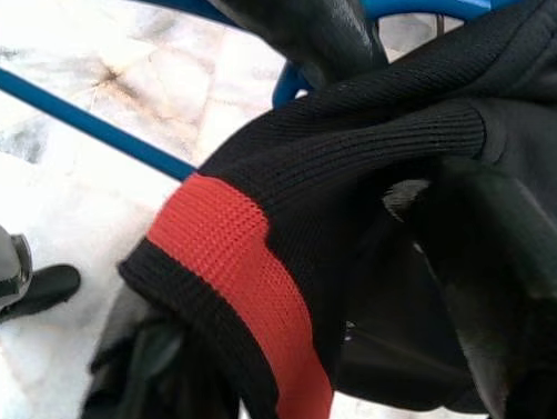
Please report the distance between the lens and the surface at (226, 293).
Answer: I'd say 6.2 cm.
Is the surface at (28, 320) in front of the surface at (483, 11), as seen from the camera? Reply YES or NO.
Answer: NO
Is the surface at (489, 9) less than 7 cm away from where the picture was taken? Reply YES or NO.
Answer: NO
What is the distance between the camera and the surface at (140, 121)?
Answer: Roughly 90.1 cm.
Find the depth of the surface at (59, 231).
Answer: About 79.9 cm.
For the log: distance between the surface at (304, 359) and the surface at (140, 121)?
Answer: Straight line: 89.5 cm.
